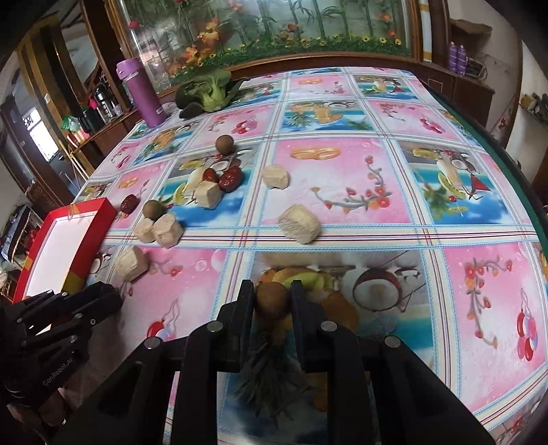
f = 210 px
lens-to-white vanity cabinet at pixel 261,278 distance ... Not visible.
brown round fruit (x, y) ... 272,301
